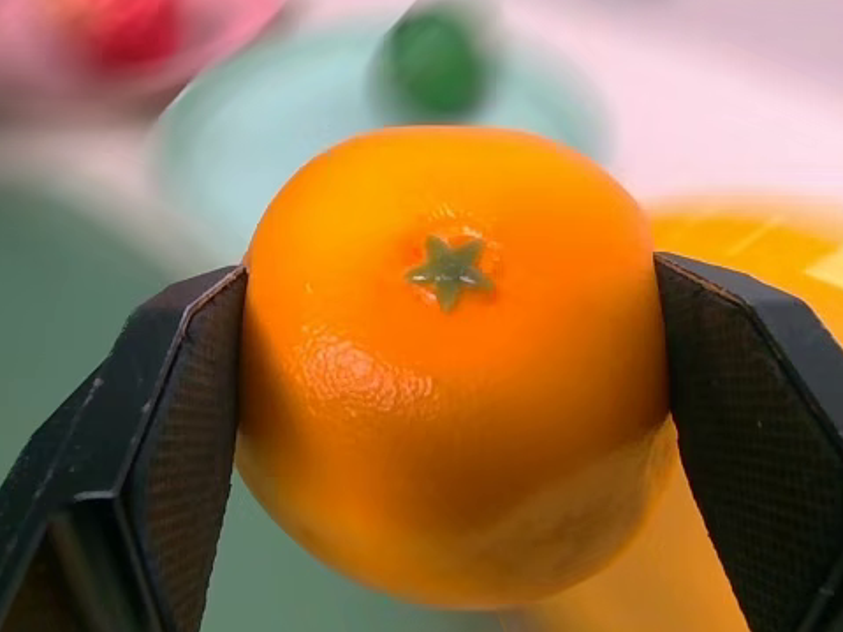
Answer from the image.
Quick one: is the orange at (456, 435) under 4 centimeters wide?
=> Nope.
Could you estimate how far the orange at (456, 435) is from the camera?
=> The orange at (456, 435) sits about 8.0 centimeters away.
